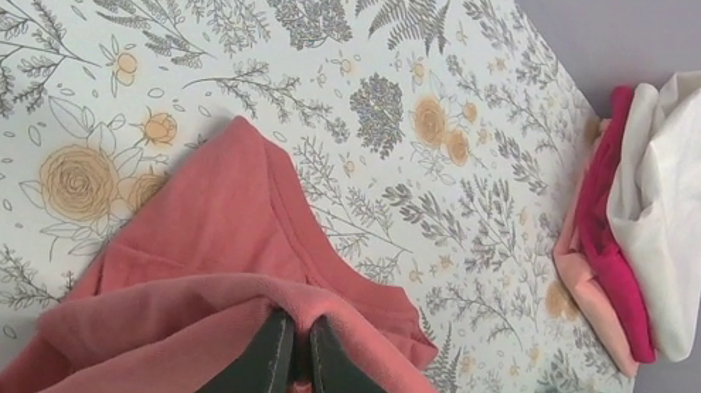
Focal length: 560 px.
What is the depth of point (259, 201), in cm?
34.9
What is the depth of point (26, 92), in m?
0.269
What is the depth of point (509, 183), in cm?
53.1
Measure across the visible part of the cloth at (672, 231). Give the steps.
Real size ~ 31.7 cm
Edges: (661, 87), (682, 358)
Size in pixels = sqrt((682 - 661)**2 + (358 - 87)**2) = 272 px
